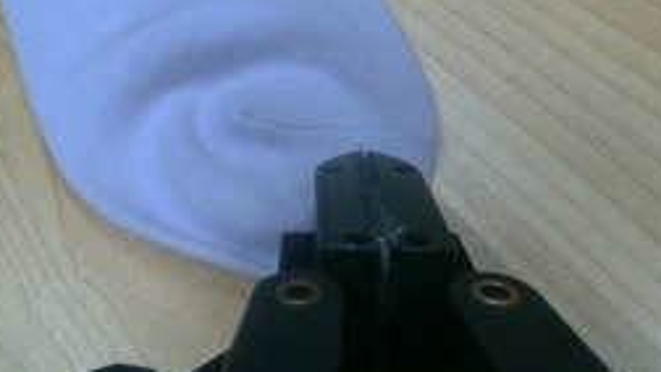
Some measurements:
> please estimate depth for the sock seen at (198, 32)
11.2 cm
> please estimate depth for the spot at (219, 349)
10.6 cm
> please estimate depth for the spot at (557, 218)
11.4 cm
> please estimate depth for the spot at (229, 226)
9.7 cm
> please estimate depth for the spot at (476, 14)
13.2 cm
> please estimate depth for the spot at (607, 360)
10.4 cm
